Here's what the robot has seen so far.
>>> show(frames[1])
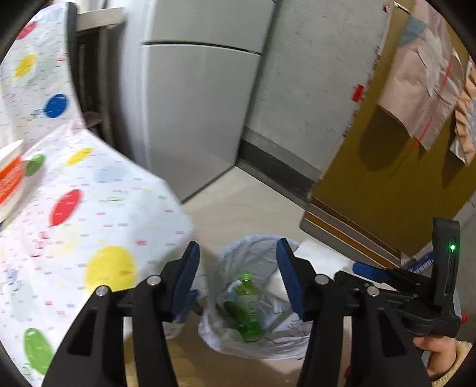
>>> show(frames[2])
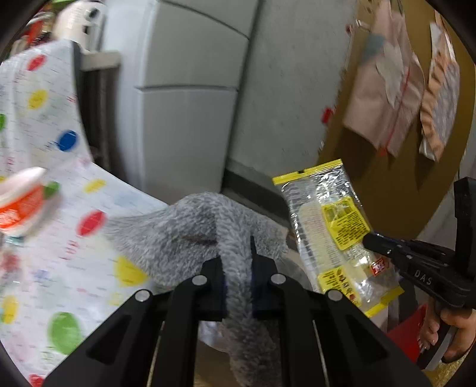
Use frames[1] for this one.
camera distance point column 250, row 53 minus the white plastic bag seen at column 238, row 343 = 27.3 cm
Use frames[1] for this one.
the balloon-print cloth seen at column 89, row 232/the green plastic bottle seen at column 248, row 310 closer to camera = The balloon-print cloth
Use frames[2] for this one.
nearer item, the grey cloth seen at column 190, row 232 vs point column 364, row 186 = The grey cloth seen at column 190, row 232
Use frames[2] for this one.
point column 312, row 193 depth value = 22.9 cm
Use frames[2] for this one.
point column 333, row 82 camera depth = 59.3 cm
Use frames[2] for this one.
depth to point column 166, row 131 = 50.5 cm
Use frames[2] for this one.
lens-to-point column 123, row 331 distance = 4.6 cm
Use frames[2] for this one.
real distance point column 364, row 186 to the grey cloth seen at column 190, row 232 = 82.7 cm
